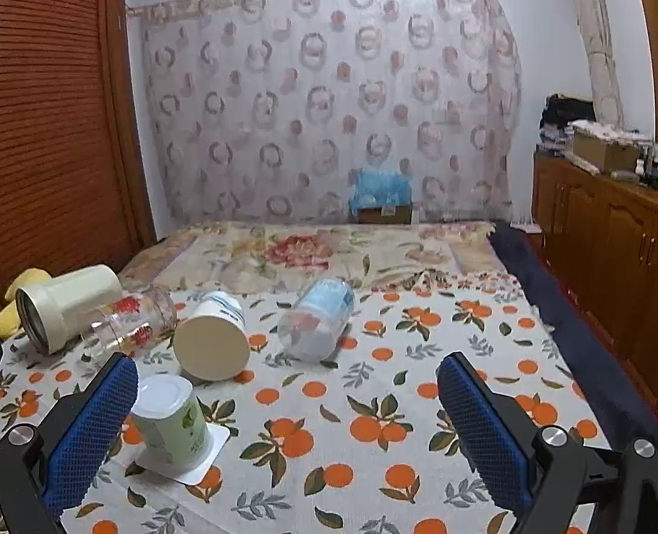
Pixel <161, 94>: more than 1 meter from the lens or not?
yes
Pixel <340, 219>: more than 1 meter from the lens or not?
yes
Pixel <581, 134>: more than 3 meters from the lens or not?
no
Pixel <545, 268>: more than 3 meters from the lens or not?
no
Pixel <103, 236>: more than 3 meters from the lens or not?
no
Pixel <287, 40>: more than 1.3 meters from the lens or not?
yes
